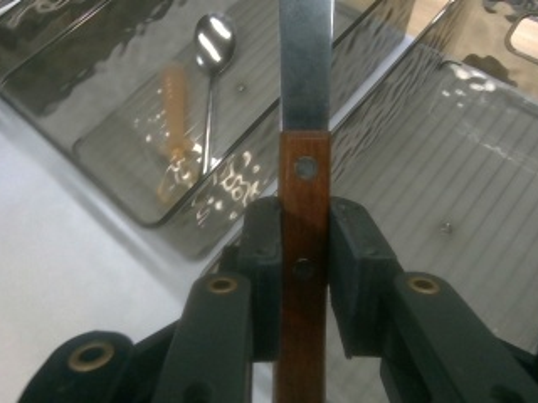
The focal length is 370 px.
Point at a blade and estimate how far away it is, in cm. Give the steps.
Pixel: (308, 54)
Edge pixels: (281, 65), (330, 65)
Size in pixels = 330 − 281 = 49 px
Actual size ≈ 1.1 cm
Distance from the camera = focal length × actual size ÷ size in pixels = 370 × 1.1 ÷ 49 = 8.3 cm
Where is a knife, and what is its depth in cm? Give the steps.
Pixel: (308, 197)
Edge pixels: (282, 201), (329, 201)
Size in pixels = 329 − 282 = 47 px
Actual size ≈ 1.1 cm
Distance from the camera = focal length × actual size ÷ size in pixels = 370 × 1.1 ÷ 47 = 8.7 cm
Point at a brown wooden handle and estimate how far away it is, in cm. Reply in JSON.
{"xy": [303, 175], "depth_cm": 8.4}
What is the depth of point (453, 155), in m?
0.258
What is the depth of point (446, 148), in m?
0.260
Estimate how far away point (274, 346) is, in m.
0.071
